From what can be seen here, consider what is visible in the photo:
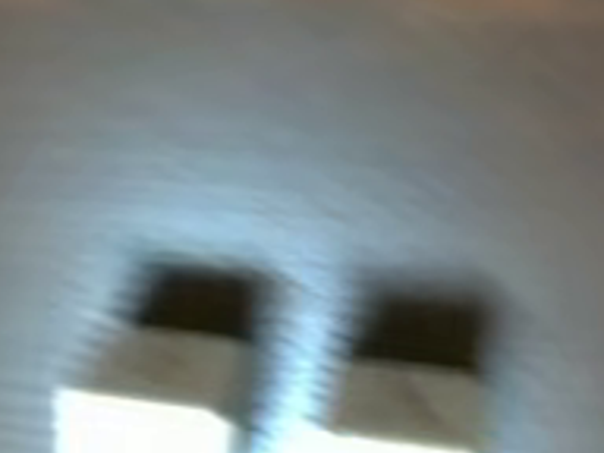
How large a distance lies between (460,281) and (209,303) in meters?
0.05

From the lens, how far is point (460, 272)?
0.19 meters

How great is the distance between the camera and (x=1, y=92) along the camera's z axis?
0.639 feet

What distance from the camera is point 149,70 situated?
0.19 m

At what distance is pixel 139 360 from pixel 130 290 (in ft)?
0.05

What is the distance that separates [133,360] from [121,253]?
0.070ft

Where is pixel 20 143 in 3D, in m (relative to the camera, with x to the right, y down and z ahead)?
(-0.055, -0.016, 0.198)

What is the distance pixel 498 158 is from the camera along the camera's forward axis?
185mm

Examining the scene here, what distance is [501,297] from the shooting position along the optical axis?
0.19 m

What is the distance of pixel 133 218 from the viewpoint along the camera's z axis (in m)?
0.20

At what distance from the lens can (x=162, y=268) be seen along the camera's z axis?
0.662 ft

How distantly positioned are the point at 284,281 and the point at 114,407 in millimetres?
41

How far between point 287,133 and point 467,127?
3.2 cm

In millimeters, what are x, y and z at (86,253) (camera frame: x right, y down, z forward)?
(-44, 6, 203)

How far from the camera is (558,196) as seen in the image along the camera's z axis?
18.6 cm

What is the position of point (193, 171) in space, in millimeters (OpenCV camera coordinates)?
(-21, -10, 195)

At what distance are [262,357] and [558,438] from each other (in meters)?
0.06

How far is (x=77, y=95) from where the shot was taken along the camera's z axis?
19.3 cm
